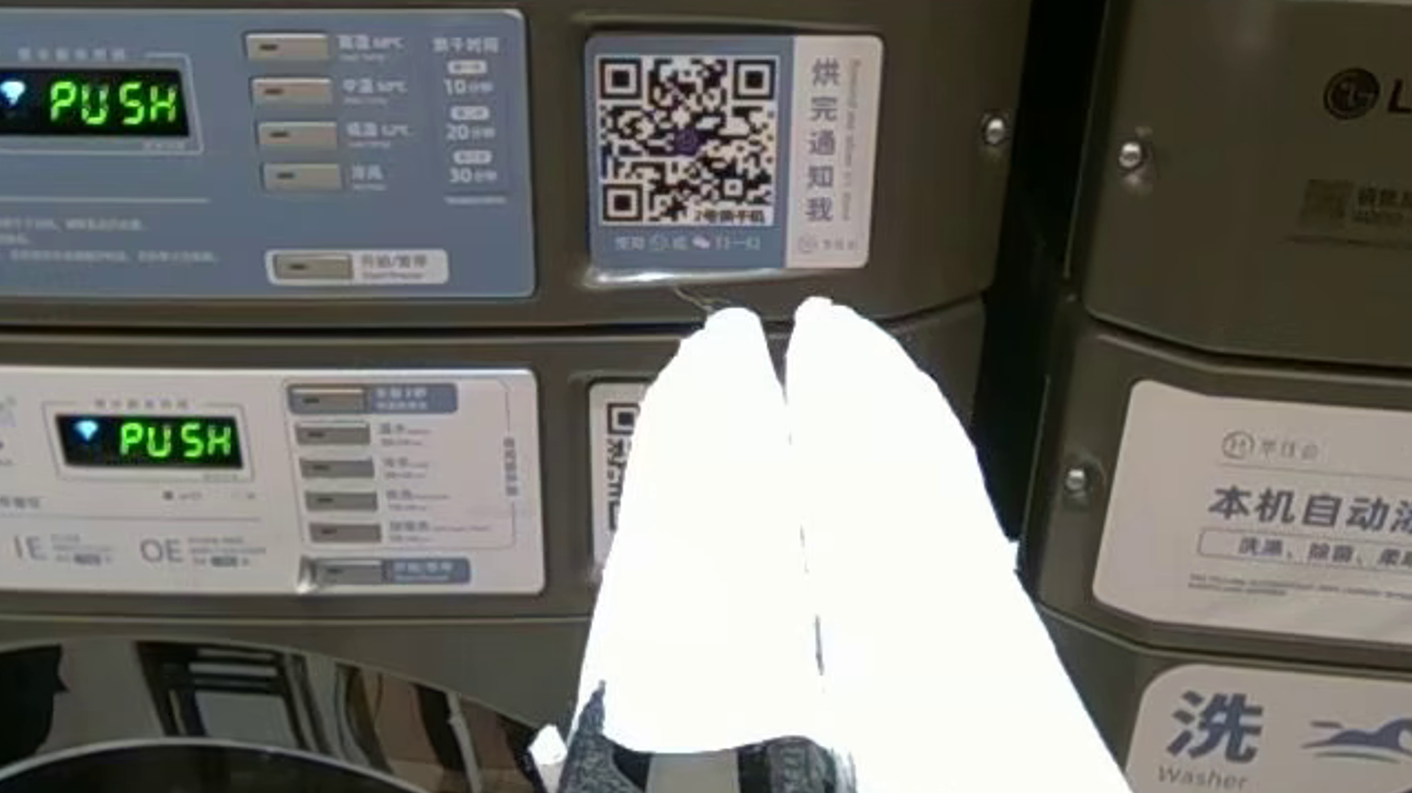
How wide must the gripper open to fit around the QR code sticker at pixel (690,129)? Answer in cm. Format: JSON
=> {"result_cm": 6.2}
